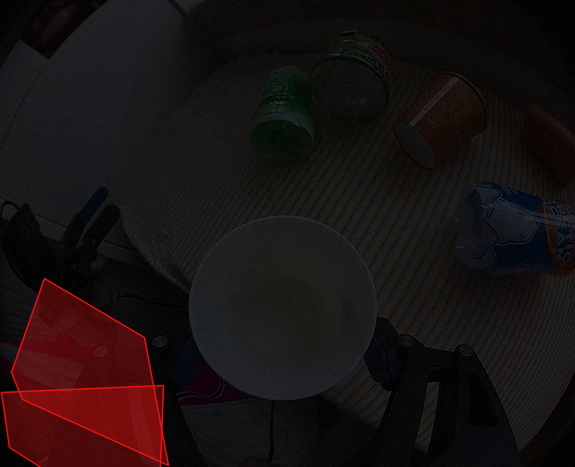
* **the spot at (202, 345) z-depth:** 0.072 m
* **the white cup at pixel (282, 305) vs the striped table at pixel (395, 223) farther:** The striped table
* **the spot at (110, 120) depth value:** 0.334 m
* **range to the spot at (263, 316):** 0.111 m
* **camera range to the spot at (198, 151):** 0.309 m
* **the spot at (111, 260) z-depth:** 0.517 m
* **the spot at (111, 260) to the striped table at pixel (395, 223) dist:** 0.710 m
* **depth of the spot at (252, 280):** 0.106 m
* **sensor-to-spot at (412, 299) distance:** 0.148 m
